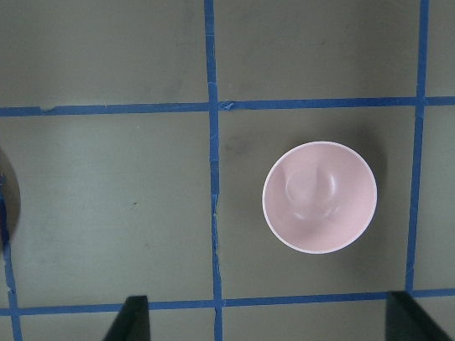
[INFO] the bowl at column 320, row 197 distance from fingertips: 30.5 centimetres
